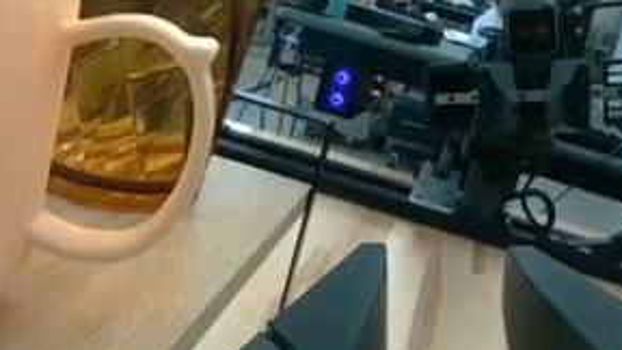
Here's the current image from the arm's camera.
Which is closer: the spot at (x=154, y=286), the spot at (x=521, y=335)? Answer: spot at (x=521, y=335)
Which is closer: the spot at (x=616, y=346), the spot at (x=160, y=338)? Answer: spot at (x=616, y=346)
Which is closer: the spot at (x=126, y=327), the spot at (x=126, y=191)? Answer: spot at (x=126, y=327)
